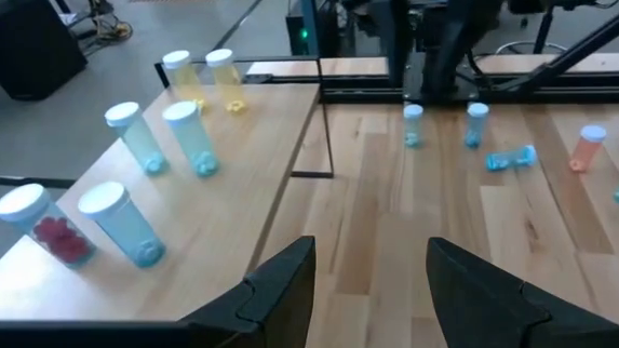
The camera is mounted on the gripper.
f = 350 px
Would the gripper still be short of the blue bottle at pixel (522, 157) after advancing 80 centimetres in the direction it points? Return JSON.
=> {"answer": false}
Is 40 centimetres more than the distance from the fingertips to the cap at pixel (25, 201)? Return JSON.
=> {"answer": true}
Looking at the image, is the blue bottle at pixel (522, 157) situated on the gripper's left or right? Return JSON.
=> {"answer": "right"}
